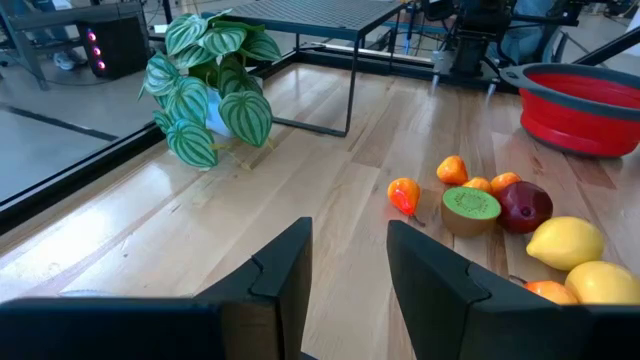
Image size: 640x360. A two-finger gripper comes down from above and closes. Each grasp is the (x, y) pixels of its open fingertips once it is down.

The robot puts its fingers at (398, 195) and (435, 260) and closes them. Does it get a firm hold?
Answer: No

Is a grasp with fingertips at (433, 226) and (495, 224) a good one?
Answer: Yes

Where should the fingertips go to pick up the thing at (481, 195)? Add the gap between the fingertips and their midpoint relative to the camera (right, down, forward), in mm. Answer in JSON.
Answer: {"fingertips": [[426, 208], [502, 238]], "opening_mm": 70, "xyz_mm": [132, 37, 303]}

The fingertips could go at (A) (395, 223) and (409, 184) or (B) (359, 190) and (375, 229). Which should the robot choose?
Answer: A

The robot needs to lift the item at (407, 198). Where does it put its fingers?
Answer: [[375, 195], [427, 207]]

